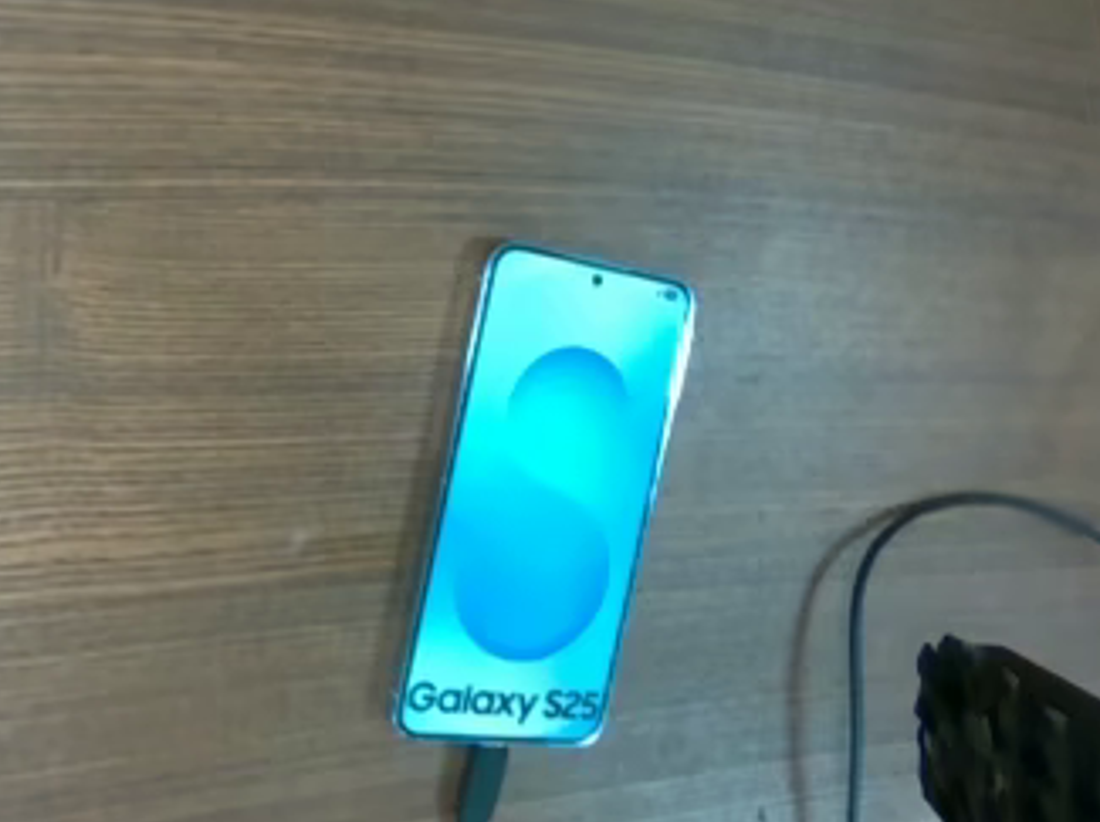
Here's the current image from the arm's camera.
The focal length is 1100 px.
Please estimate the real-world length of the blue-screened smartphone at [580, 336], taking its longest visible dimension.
14.5 cm or so.
